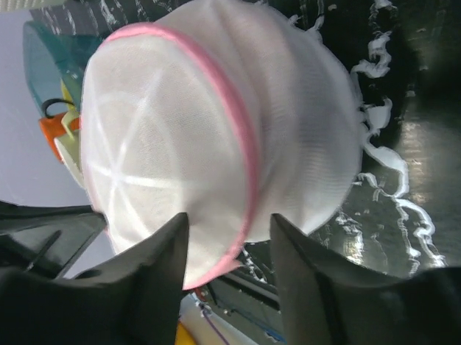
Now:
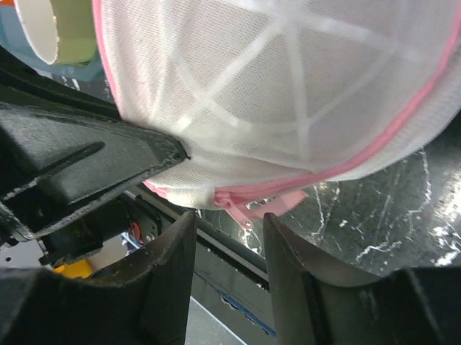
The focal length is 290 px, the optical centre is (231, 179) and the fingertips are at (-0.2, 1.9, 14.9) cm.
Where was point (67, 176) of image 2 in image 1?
[51, 255]
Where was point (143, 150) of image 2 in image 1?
[83, 226]
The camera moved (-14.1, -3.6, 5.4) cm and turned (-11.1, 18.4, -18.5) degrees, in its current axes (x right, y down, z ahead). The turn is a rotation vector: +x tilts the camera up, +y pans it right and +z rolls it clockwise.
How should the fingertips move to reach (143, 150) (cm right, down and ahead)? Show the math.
Match in image 1: (83, 226)
Lens distortion: small
With the camera's turn undone = (83, 226) rotated by (11.1, -18.4, 18.5) degrees = (-63, 94)
Disparity in x = -63 − 143 = -206 px
Pixels from centre = -63 − 231 = -294 px
Depth = (focal length × move right − pixels from centre × move ahead) ÷ disparity = (290 × (-14.1) − (-294) × 5.4) ÷ (-206) = (-4089 − (-1587.6)) ÷ (-206) = -2501.4 ÷ (-206) = 12.1 cm
Right of the camera = (x − centre x) × depth ÷ focal length = (143 − 231) × 12.1 ÷ 290 = -3.7 cm
Down from the camera = (y − centre y) × depth ÷ focal length = (150 − 179) × 12.1 ÷ 290 = -1.2 cm
Offset = (right, down, depth) − fingertips = (-3.7, -1.2, 12.1) − (-0.2, 1.9, 14.9) = (-3.5, -3.1, -2.8) cm
Between the fingers? no
